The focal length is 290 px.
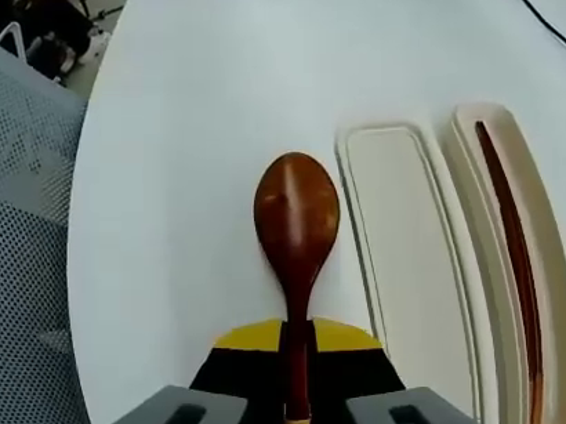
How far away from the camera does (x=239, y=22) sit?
8.45 inches

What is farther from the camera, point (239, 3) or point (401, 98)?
point (239, 3)

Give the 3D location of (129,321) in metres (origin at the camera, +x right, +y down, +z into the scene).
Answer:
(-0.086, 0.063, 0.140)

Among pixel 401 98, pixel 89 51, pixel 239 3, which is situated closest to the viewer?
pixel 401 98

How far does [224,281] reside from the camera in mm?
145

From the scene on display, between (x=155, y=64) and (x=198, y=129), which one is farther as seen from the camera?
(x=155, y=64)

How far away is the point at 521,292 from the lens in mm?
122

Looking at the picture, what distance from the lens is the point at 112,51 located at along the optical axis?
0.221 meters

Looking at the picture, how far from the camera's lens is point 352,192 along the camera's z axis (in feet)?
0.509

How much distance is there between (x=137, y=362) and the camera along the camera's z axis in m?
0.132

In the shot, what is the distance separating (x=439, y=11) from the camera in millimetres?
213

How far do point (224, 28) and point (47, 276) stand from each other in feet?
0.812

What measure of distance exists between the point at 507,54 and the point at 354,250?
255 millimetres

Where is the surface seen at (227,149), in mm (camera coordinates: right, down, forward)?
(-34, -37, 170)

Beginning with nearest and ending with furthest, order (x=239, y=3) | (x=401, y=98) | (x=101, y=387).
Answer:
(x=101, y=387) → (x=401, y=98) → (x=239, y=3)

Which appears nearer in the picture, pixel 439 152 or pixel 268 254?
pixel 268 254

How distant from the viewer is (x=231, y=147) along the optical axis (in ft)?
0.561

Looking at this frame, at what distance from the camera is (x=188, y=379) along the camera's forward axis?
12.8cm

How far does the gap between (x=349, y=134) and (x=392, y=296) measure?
0.314ft

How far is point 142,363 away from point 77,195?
0.398 ft

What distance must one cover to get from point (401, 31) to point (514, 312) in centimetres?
23.0

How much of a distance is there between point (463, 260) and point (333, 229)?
0.255 ft

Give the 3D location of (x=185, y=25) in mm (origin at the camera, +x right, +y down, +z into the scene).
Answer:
(-93, -172, 221)
